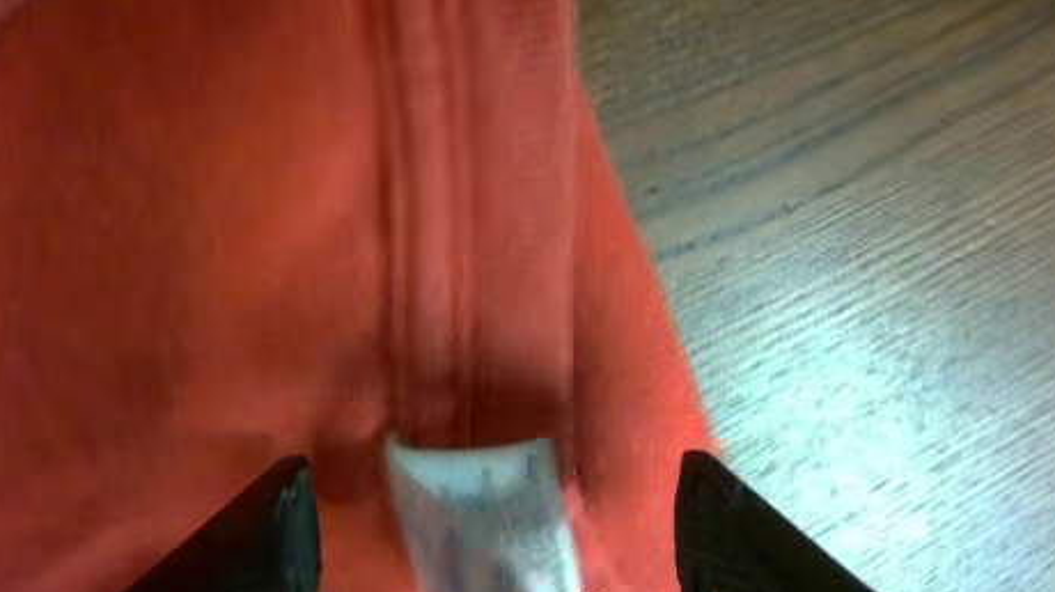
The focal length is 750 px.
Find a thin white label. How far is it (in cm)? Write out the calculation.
Pixel: (496, 526)
Edge pixels: (410, 550), (567, 518)
Apparent span = sqrt((567 - 410)^2 + (550 - 518)^2) = 160 px
Physical span ≈ 3.0 cm
Distance = focal length * physical span / apparent span = 750 * 3.0 / 160 = 14.1 cm
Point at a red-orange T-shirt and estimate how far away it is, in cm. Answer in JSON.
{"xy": [111, 271], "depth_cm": 12.7}
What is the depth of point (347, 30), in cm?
13.4
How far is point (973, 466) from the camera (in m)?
0.173
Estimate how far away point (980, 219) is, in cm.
16.8
